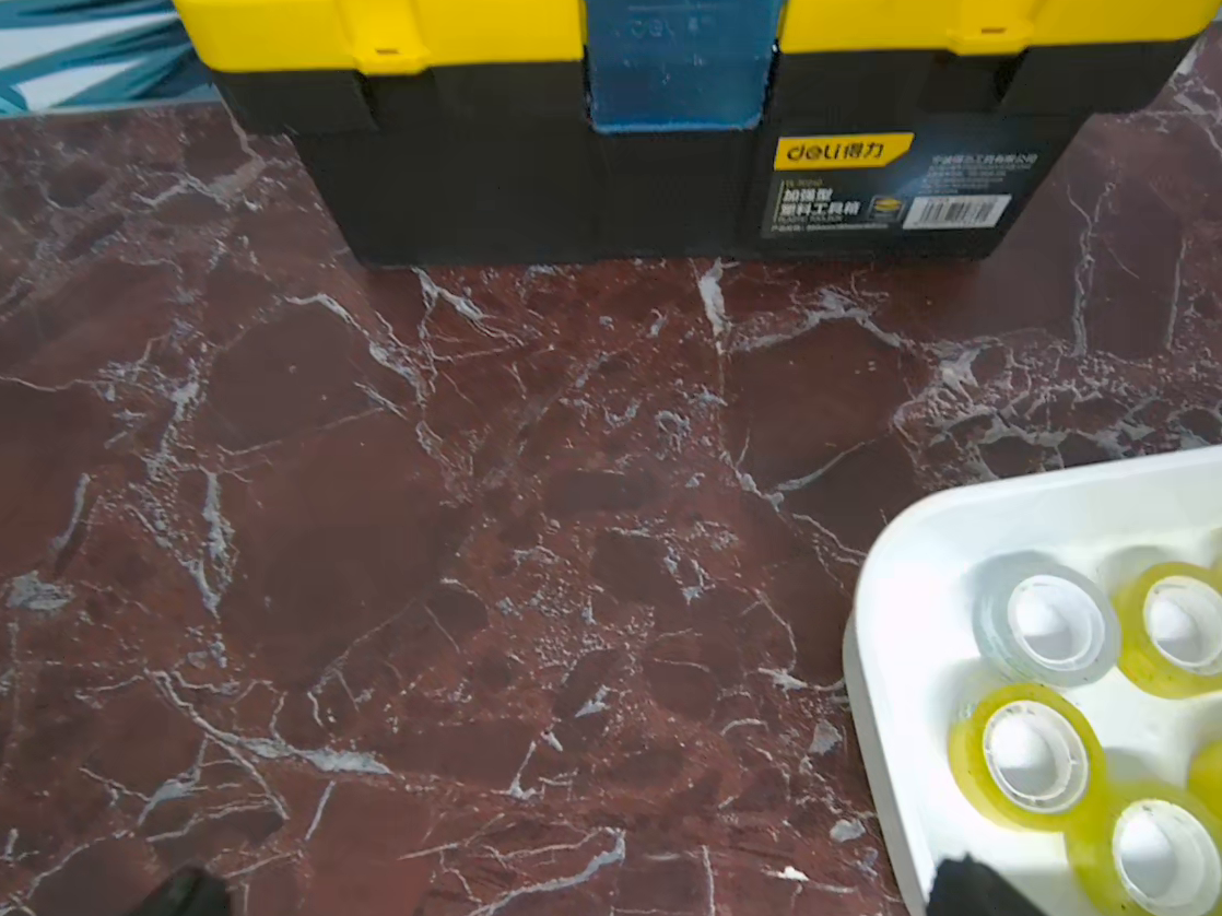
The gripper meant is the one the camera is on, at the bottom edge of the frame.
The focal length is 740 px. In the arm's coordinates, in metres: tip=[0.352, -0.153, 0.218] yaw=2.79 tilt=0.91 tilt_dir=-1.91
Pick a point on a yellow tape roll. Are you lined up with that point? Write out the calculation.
Yellow tape roll: at (1027, 758)
Where the gripper would land if lowered vertically: (587, 863)
Gap right in the picture ≈ 0.172 m
Gap up in the picture ≈ 0.033 m
Picture right, in the arm's axes = (cos(yaw), sin(yaw)) = (cos(2.79), sin(2.79)) = (-0.939, 0.344)
Picture up, in the arm's axes = (-sin(yaw), cos(yaw)) = (-0.344, -0.939)
Move = gap right × picture right + gap up × picture up = 0.172 × (-0.939, 0.344) + 0.033 × (-0.344, -0.939) = (-0.173, 0.028) m
Target = tip + move = (0.352, -0.153) + (-0.173, 0.028) = (0.179, -0.125) m
Length of the move = √((-0.173)² + 0.028²) = 0.175 m
Lined up (within 0.02 m)? 0.175 ≥ 0.02, so no
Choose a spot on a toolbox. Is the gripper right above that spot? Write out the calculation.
Toolbox: at (575, 42)
Where the gripper would land if lowered vertically: (587, 863)
Gap right in the picture ≈ 0.000 m
Gap up in the picture ≈ 0.241 m
Picture right, in the arm's axes = (cos(yaw), sin(yaw)) = (cos(2.79), sin(2.79)) = (-0.939, 0.344)
Picture up, in the arm's axes = (-sin(yaw), cos(yaw)) = (-0.344, -0.939)
Move = gap right × picture right + gap up × picture up = 0.000 × (-0.939, 0.344) + 0.241 × (-0.344, -0.939) = (-0.083, -0.226) m
Target = tip + move = (0.352, -0.153) + (-0.083, -0.226) = (0.269, -0.379) m
Length of the move = √((-0.083)² + (-0.226)²) = 0.241 m
Lined up (within 0.02 m)? 0.241 ≥ 0.02, so no
